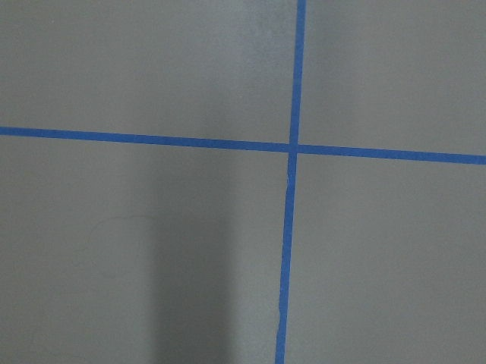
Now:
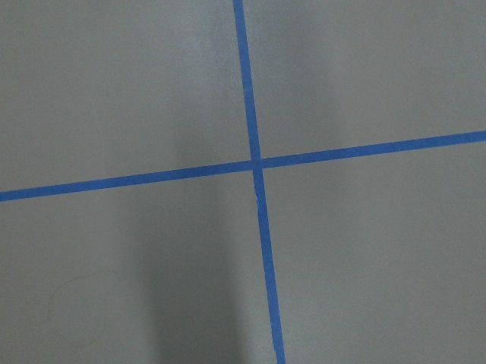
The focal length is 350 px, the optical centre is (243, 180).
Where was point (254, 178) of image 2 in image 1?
[288, 160]
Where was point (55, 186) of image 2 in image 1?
[111, 135]
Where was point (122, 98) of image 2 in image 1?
[184, 69]
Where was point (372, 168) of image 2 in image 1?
[393, 170]
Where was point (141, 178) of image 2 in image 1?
[189, 142]
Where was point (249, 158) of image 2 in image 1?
[287, 142]
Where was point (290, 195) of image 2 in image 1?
[317, 180]
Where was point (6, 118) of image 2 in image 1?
[77, 67]
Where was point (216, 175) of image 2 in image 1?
[255, 151]
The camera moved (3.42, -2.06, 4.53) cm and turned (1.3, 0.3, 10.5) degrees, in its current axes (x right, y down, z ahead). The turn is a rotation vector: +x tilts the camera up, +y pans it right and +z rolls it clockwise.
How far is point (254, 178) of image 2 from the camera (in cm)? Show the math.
In image 1: (288, 160)
Lens distortion: small
Corrected for the turn = (288, 160) rotated by (-1.3, -0.3, -10.5) degrees = (282, 160)
Parallax in x = 282 - 254 = 28 px
Pixels from centre = 282 - 243 = 39 px
Depth = (focal length · move right - pixels from centre · move ahead) / parallax = (350 · 3.42 - 39 · 4.53) / 28 = (1197 - 176.67) / 28 = 1020.33 / 28 = 36.4 cm
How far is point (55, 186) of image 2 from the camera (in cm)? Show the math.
In image 1: (111, 135)
Lens distortion: small
Corrected for the turn = (111, 135) rotated by (-1.3, -0.3, -10.5) degrees = (104, 168)
Parallax in x = 104 - 55 = 49 px
Pixels from centre = 104 - 243 = -139 px
Depth = (focal length · move right - pixels from centre · move ahead) / parallax = (350 · 3.42 - (-139) · 4.53) / 49 = (1197 - (-629.67)) / 49 = 1826.67 / 49 = 37.3 cm
